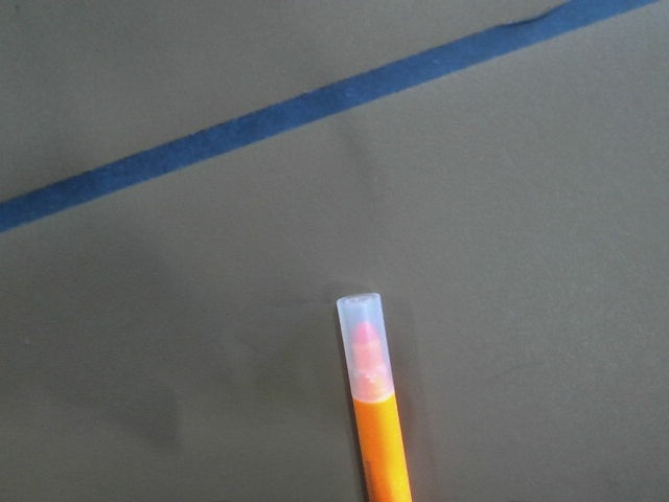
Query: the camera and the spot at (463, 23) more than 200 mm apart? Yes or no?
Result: No
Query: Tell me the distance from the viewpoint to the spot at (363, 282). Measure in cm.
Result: Approx. 18 cm
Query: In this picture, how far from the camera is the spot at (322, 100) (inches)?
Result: Approx. 7 in
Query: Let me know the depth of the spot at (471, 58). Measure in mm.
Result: Approx. 169 mm
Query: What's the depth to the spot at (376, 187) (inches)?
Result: Approx. 7 in
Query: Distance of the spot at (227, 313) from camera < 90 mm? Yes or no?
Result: No
